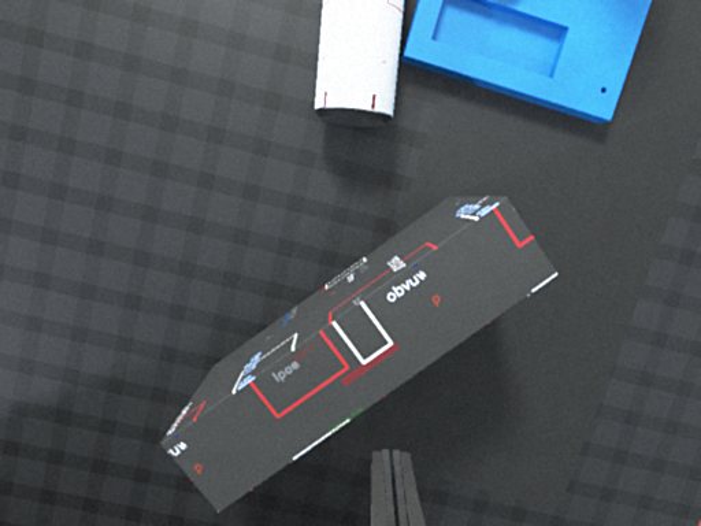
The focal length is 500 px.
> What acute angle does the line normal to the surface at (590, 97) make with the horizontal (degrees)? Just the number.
90
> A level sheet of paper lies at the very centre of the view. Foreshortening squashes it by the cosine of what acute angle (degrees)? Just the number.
8
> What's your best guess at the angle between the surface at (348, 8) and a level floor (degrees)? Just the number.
22
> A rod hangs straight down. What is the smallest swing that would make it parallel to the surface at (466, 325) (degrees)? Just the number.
90
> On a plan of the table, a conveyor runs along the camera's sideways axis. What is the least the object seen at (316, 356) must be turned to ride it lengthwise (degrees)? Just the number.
36
